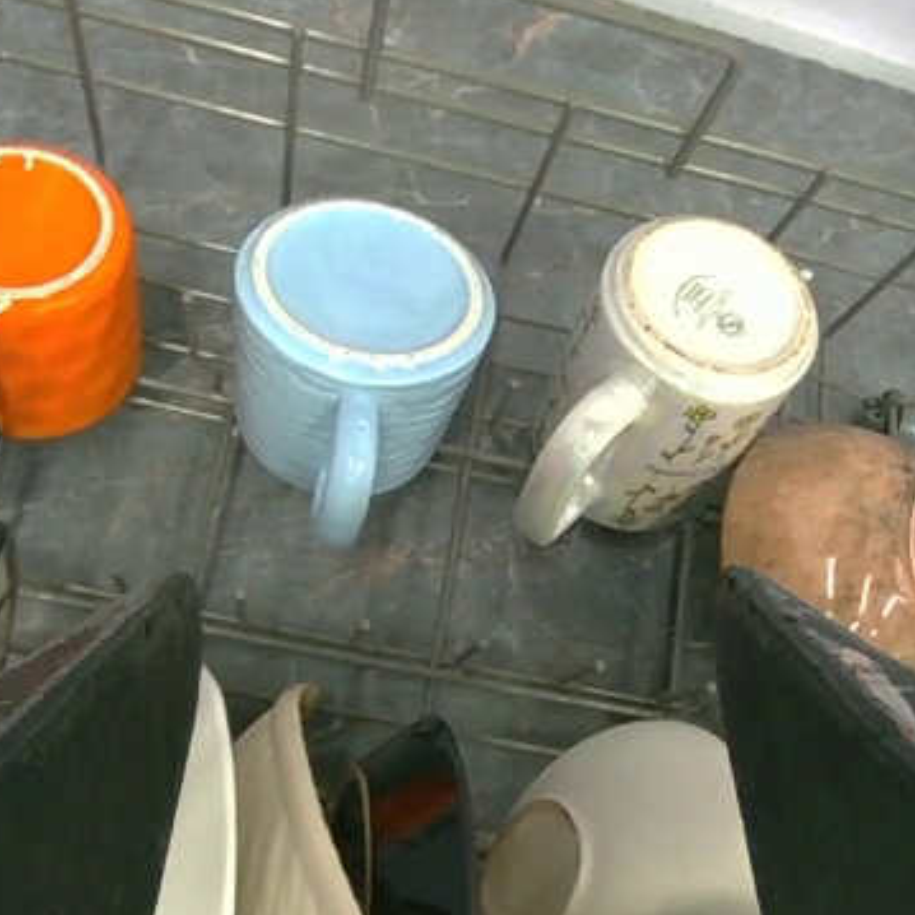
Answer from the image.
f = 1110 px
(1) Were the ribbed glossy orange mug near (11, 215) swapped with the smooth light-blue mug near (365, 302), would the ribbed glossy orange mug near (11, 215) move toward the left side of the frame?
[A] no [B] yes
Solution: A
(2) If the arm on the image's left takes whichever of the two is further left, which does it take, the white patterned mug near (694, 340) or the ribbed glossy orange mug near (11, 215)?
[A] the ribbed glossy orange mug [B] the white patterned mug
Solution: A
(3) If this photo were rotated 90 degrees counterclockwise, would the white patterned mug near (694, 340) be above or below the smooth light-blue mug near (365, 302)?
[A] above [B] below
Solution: A
